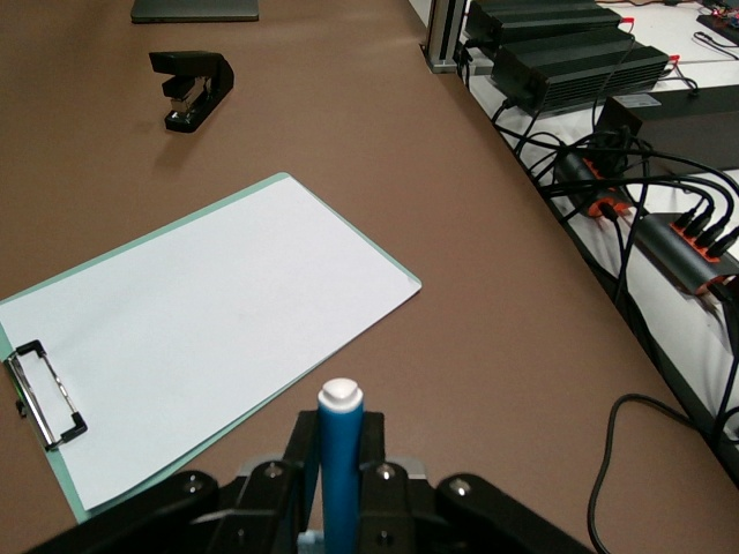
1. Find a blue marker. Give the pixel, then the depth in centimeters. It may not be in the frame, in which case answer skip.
<340, 462>, 15.0 centimeters
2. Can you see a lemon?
no
